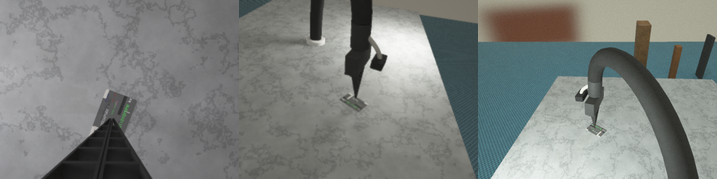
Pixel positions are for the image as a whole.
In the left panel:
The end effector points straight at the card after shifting 0.004 m right and 0.008 m up.
